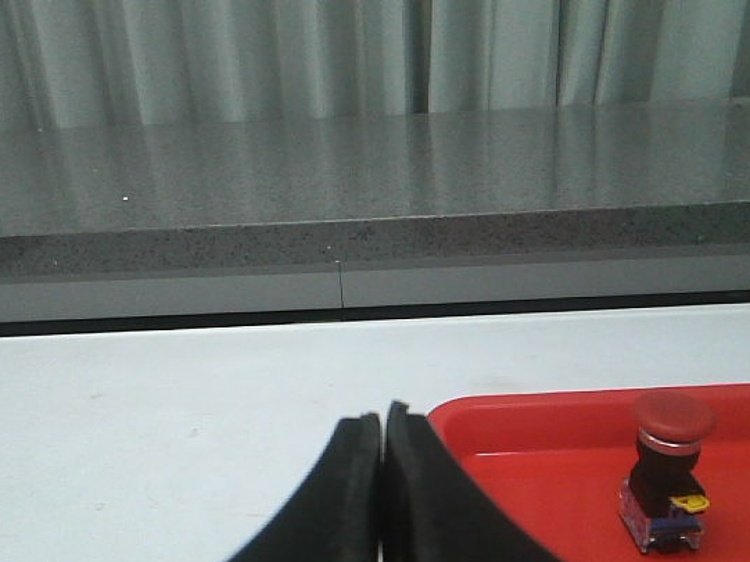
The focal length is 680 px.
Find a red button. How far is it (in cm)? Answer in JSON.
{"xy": [671, 415], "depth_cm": 33.2}
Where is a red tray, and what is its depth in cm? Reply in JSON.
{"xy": [551, 457], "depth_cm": 42.8}
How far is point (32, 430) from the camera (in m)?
0.483
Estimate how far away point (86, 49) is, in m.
1.100
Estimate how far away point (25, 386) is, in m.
0.539
